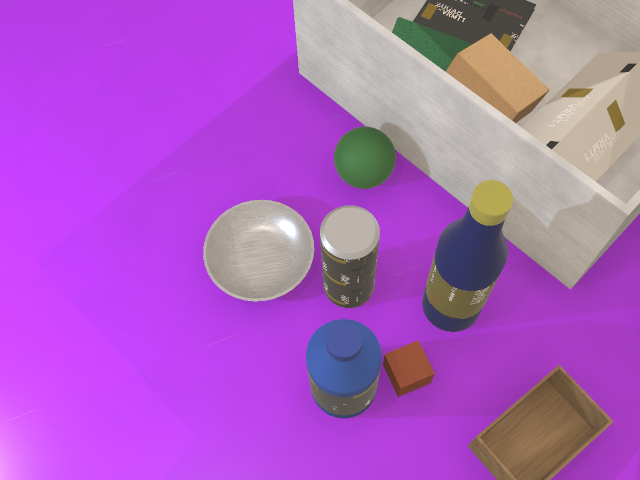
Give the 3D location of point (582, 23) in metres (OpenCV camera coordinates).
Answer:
(0.322, -0.265, 0.904)

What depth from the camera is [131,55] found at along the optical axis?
0.906 m

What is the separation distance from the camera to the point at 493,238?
0.582 meters

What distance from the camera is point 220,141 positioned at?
850 mm

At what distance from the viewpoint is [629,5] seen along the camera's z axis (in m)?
0.836

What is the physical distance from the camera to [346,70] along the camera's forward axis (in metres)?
0.796

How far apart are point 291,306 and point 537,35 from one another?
1.488ft

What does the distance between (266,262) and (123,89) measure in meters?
0.291

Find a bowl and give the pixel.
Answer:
(258, 250)

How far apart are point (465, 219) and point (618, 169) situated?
1.067 feet

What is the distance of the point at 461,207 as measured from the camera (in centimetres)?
80.5

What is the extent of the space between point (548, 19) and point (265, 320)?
0.511m

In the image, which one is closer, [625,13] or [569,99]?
[569,99]

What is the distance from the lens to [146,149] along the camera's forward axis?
2.782 feet

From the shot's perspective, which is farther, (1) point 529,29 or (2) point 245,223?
(1) point 529,29

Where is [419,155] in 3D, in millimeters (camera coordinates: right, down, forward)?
(109, -92, 805)

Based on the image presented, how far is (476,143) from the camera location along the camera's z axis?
0.704 metres

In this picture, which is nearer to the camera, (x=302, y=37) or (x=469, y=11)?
(x=302, y=37)
